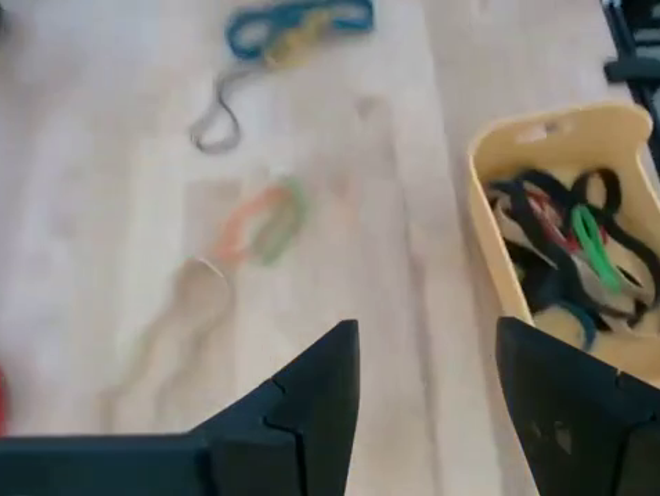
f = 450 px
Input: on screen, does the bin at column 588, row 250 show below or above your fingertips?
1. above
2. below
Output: 1
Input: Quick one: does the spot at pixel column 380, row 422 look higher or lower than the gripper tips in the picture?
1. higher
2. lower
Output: 2
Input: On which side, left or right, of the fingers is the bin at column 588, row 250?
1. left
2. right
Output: 2
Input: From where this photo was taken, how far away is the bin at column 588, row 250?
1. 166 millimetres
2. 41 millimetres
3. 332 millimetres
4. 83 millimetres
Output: 3
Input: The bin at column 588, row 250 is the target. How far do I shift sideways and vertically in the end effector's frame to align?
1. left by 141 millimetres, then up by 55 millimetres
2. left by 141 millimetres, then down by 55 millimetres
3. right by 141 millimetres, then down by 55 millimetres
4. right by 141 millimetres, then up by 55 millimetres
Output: 3
